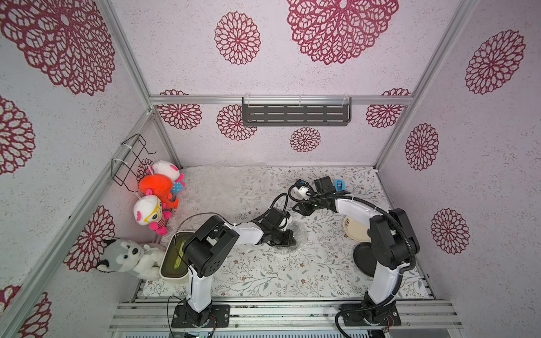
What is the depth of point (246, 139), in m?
1.144
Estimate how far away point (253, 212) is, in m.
1.052
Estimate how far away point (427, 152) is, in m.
0.907
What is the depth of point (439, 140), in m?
0.846
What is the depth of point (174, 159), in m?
1.202
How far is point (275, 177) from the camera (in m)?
1.200
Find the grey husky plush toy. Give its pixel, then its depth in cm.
(144, 262), 77.2 cm
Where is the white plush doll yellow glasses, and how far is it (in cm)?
(148, 210), 81.4 cm
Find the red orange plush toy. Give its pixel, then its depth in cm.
(158, 185), 89.8 cm
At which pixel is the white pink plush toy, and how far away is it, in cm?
(167, 168), 96.1 cm
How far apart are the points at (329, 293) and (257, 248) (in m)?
0.337
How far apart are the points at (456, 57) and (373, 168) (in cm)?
61.3
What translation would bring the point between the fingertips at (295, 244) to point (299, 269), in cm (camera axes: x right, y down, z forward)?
0.8, 8.9, -5.6
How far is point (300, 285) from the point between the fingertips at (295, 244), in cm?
16.8
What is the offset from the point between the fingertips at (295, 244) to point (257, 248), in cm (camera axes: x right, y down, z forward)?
-16.8, 2.1, 0.3
